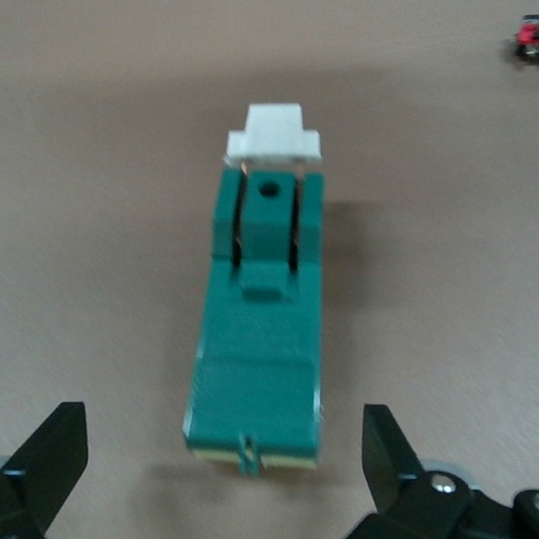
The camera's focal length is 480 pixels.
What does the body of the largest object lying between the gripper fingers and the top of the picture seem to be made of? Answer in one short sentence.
It seems to be made of hard plastic.
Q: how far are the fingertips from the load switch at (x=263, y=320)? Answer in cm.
4.0 cm.
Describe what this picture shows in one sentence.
A green switch-like device with a white end piece lies on a plain beige-grey surface in front of two black gripper fingers, with part of a small red and black toy-like object at the top right.
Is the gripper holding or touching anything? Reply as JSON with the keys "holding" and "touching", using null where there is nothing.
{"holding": null, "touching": null}
